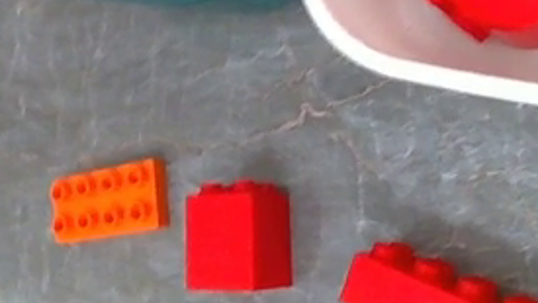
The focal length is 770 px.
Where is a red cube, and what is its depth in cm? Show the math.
Pixel: (239, 235)
Opposite edges: (239, 180), (239, 292)
Apparent size = 292 - 180 = 112 px
True size ≈ 4.3 cm
Depth = focal length × true size / apparent size = 770 × 4.3 / 112 = 29.6 cm
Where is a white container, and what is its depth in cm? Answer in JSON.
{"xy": [380, 24], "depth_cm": 27.9}
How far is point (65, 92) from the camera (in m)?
0.402
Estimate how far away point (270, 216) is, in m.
0.306
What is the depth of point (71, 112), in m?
0.397
